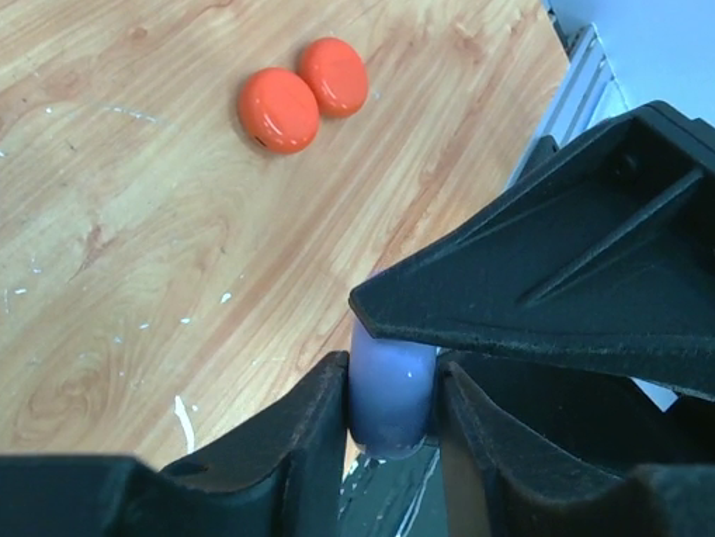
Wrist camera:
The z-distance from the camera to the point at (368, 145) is 391mm.
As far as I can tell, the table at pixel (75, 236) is 260mm from the camera.
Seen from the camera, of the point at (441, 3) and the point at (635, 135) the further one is the point at (441, 3).
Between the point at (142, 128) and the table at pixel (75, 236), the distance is 65mm.
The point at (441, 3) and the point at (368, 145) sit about 166mm from each other.
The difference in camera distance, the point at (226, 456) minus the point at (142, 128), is -210mm.
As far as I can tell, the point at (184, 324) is 289mm from the camera.
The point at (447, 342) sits 113mm from the camera.
